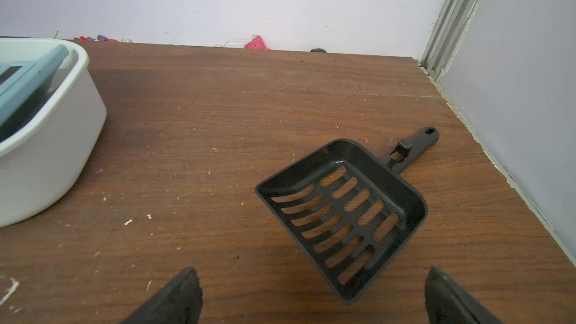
- Operator question: how far should I jog the arm left/right and up/down to center on the white storage box at pixel (x=60, y=128)? Measure in m.
- It needs 0.19 m left and 0.02 m up.
- Is the black slotted scoop at pixel (x=341, y=198) on the gripper's right or left side?
- Hmm, right.
- What is the forward (approach-axis) distance from the jaw tips to the black slotted scoop at pixel (x=341, y=198)? Measure in m.
- 0.11 m from the fingertips.
